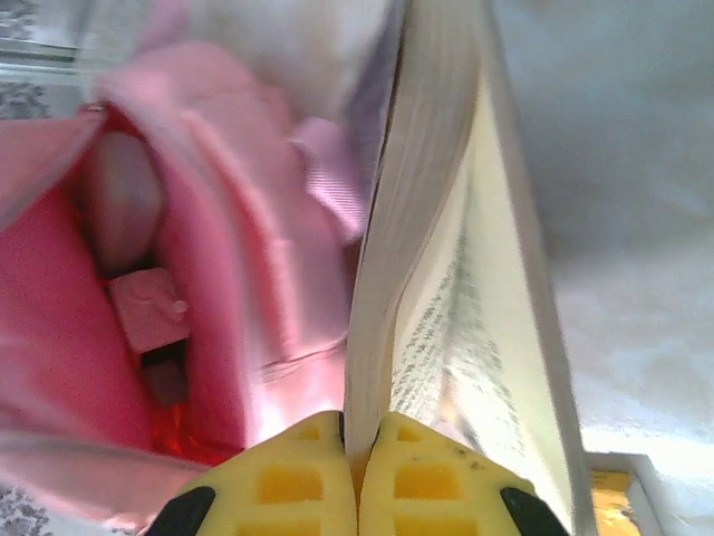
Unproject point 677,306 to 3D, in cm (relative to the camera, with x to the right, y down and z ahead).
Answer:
(11.3, 1.2, 15.3)

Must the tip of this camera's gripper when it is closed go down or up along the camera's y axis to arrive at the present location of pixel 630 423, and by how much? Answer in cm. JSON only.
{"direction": "down", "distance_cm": 2.5}

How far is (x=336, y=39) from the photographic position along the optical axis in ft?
0.786

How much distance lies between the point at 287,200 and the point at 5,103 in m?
0.625

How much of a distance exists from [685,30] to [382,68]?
12.8 cm

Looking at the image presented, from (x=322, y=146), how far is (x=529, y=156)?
0.099 meters

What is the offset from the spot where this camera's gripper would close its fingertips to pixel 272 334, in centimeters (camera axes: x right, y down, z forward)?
(-4.3, -0.5, 12.6)

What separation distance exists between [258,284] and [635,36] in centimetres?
17.8

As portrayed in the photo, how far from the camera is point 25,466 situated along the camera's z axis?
7.77 inches

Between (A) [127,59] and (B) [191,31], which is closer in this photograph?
(B) [191,31]

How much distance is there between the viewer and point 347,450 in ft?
0.242

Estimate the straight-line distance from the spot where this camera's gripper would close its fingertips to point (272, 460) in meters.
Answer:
0.026

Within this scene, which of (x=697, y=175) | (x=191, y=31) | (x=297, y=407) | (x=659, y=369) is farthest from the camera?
(x=191, y=31)

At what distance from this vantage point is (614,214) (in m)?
0.161

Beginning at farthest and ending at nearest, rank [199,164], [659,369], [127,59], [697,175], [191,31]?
1. [127,59]
2. [191,31]
3. [199,164]
4. [659,369]
5. [697,175]

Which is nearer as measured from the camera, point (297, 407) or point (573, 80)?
point (573, 80)

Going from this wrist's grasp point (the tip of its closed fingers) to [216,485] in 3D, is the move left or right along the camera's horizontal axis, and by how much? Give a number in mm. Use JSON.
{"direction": "left", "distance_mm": 21}

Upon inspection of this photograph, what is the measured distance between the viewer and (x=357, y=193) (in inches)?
8.68

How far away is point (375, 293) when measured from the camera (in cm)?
7.2

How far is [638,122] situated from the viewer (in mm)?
149

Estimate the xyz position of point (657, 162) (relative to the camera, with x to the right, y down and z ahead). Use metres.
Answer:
(0.102, -0.037, 0.147)

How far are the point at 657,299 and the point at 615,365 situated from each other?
0.032 metres

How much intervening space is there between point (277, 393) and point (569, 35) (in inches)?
8.02

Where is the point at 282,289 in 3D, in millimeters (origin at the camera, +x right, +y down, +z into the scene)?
(-36, 8, 212)

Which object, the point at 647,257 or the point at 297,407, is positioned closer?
the point at 647,257

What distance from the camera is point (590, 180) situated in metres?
0.164

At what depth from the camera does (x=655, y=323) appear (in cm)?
15.9
